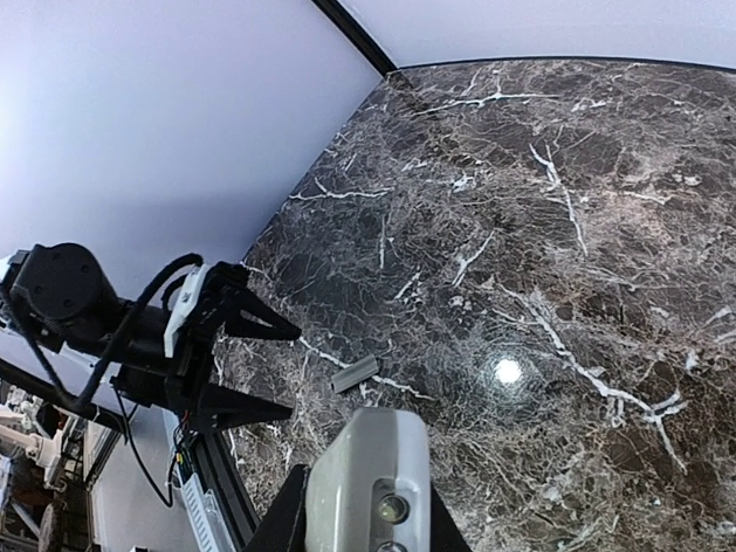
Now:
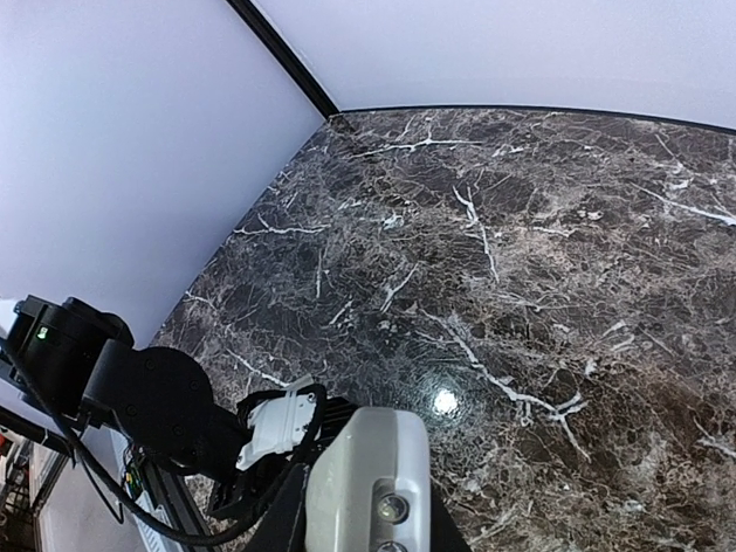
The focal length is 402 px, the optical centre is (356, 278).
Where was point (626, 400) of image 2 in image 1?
[730, 402]
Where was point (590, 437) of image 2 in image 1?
[688, 445]
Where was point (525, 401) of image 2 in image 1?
[618, 398]
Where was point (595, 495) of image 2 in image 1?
[687, 513]
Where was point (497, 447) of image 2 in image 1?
[584, 450]
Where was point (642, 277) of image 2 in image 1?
out of view
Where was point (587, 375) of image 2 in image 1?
[688, 371]
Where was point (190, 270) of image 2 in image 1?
[243, 241]
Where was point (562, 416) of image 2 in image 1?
[658, 418]
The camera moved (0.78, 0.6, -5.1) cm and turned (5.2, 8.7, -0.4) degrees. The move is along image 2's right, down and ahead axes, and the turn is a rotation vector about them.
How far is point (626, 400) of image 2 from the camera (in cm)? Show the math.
Match in image 1: (730, 402)
Lens distortion: too large to triangulate
Depth ≈ 25.5 cm
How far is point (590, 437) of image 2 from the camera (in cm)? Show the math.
Match in image 1: (688, 445)
Lens distortion: too large to triangulate
Depth ≈ 25.7 cm
